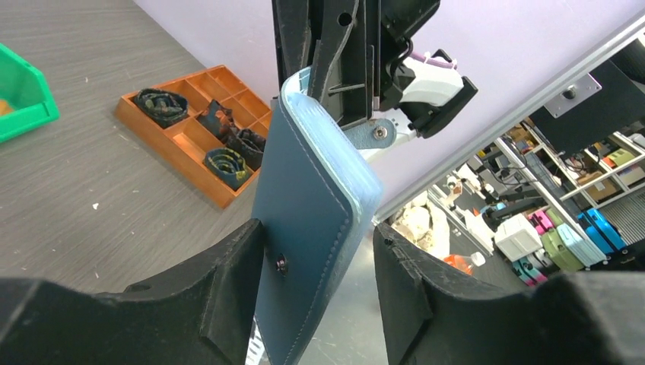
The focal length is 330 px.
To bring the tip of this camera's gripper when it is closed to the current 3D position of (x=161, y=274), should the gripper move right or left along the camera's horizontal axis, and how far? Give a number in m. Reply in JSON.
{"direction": "left", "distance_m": 0.039}

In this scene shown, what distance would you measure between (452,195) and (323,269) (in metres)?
1.428

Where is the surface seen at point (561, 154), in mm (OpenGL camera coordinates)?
(650, 81, -883)

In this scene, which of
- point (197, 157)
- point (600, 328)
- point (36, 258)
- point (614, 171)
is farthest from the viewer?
point (614, 171)

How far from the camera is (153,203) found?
53.4 cm

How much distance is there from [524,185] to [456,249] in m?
0.373

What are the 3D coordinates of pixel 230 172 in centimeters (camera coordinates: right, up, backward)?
(-17.7, 2.4, -63.7)

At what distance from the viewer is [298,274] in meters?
0.127

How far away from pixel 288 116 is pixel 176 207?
1.623 ft

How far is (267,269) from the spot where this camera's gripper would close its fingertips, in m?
0.031

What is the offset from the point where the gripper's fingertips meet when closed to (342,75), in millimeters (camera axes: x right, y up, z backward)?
(16, 88, -63)

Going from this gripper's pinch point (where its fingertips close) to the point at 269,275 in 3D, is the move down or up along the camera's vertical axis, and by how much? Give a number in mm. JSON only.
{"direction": "down", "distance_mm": 23}

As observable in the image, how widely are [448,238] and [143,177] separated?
874 millimetres

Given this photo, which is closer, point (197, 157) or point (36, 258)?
point (36, 258)

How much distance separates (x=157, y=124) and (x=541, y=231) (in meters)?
5.164

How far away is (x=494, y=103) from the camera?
0.779 m

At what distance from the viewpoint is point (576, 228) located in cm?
93.5

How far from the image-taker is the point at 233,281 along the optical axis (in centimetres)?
9.5

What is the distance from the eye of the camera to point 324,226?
0.111m

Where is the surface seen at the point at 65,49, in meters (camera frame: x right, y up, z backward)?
(-0.477, 0.252, -0.603)

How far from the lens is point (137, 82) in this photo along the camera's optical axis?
675 mm

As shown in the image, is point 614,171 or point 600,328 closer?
point 600,328

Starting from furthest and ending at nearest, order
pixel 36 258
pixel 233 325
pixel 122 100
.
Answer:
pixel 122 100 → pixel 36 258 → pixel 233 325

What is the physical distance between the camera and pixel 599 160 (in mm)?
4387

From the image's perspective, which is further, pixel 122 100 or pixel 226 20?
pixel 226 20

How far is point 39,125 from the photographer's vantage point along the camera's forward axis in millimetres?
456

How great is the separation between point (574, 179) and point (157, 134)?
17.363 feet
